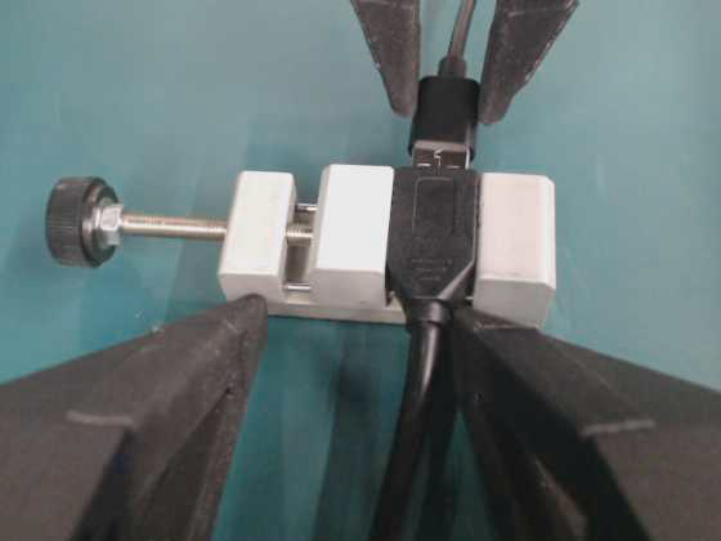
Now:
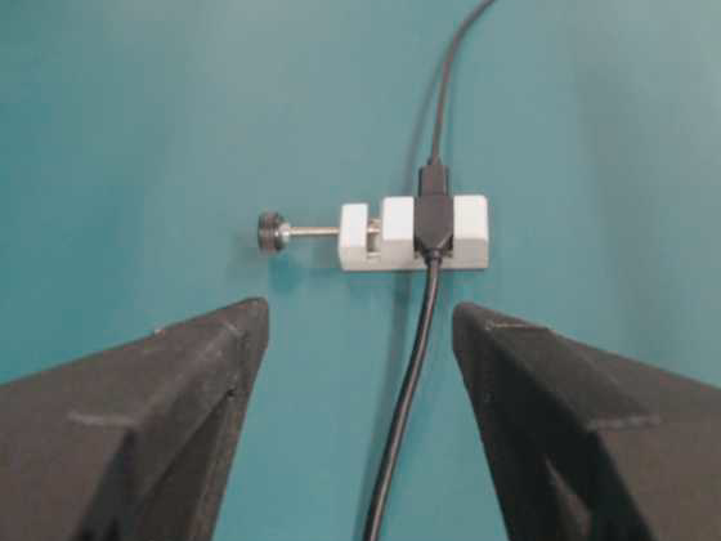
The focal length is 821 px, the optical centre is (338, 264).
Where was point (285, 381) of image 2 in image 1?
out of view
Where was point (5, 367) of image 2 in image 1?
out of view
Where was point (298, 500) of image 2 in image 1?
out of view
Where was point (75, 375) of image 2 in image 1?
on the gripper
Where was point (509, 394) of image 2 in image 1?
on the gripper
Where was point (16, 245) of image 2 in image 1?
out of view
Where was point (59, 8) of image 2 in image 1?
out of view
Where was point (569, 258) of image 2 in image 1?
out of view
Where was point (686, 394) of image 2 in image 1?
on the gripper
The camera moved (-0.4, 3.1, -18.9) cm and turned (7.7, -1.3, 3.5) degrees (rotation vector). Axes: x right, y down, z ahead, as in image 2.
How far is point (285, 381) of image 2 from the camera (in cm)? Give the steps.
Match in image 1: out of view, so can't triangulate
Depth by eye ≈ 31.6 cm
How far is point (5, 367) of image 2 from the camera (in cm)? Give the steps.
Match in image 1: out of view, so can't triangulate
Depth by eye ≈ 33.5 cm
